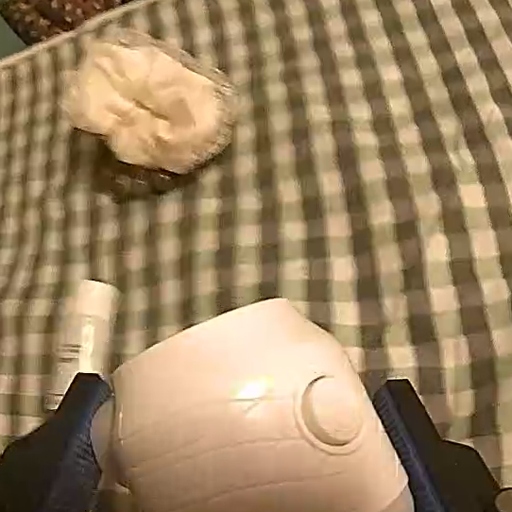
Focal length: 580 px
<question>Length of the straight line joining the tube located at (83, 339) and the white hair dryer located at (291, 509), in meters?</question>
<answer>0.170 m.</answer>
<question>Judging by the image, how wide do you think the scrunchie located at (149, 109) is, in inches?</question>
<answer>2.4 in.</answer>
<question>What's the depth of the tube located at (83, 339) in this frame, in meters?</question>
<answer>0.232 m.</answer>
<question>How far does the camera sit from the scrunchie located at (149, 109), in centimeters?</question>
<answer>26.9 cm.</answer>
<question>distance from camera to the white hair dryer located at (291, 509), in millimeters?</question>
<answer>80 mm.</answer>
